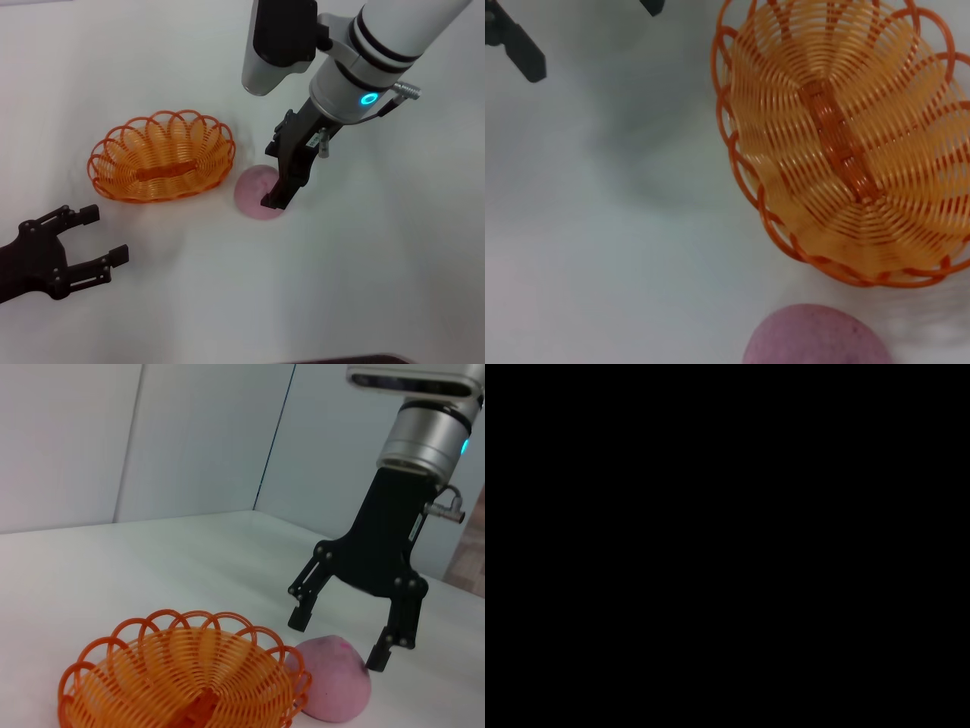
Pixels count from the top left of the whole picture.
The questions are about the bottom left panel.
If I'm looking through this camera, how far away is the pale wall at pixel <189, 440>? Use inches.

Approximately 25.8 in

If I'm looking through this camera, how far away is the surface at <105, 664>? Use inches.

Approximately 10.4 in

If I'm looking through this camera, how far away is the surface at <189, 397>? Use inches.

Approximately 24.5 in

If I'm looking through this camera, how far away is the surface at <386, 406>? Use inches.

Approximately 29.8 in

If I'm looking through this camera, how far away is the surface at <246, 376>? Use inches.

Approximately 27.8 in

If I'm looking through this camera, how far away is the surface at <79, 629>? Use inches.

Approximately 13.7 in

